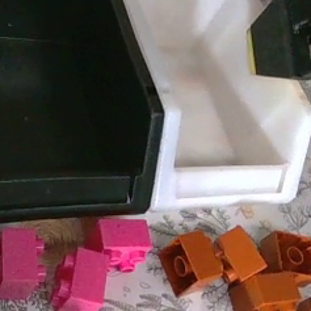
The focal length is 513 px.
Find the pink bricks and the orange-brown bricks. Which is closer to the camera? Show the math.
Pink bricks: at (79, 278), depth ≈ 28.3 cm
Orange-brown bricks: at (244, 273), depth ≈ 32.4 cm
Depths: 28.3 < 32.4
Closer to the camera: pink bricks
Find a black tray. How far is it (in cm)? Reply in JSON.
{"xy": [49, 196], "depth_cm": 29.7}
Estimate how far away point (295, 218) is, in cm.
40.4
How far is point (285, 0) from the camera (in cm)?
32.3
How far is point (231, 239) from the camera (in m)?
0.331
